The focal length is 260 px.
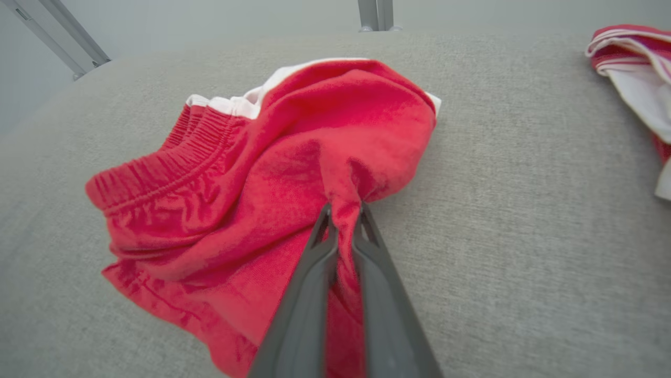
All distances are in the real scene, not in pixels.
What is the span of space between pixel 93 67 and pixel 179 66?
1007mm

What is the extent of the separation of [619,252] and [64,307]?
1.017ft

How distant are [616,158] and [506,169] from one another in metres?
0.059

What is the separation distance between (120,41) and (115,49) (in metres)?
0.067

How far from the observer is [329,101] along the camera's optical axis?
0.127m

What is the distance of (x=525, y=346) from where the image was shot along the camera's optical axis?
9.9 centimetres

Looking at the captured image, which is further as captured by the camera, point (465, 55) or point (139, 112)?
point (139, 112)

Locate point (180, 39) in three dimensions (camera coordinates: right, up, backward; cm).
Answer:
(-47.5, 45.6, -76.8)

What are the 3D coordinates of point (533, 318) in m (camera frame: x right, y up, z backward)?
(0.081, -0.053, -0.103)

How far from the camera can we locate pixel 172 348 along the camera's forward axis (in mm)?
129

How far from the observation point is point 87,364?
0.135 m

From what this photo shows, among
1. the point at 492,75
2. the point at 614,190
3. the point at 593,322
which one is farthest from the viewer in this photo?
the point at 492,75

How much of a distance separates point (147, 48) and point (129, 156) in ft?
2.868

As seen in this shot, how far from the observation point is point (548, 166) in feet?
0.455

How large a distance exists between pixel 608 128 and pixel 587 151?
0.026 metres

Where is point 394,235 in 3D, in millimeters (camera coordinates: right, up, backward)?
(31, -25, -134)

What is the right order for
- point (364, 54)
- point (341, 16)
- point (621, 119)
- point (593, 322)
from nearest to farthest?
point (593, 322) → point (621, 119) → point (364, 54) → point (341, 16)

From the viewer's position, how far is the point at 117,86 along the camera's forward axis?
0.342 metres

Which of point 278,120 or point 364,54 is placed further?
point 364,54

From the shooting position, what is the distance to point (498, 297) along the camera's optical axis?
10.9 cm

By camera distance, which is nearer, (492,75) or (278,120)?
(278,120)

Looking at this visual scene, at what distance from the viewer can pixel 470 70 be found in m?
0.203

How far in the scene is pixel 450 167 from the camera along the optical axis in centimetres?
15.1
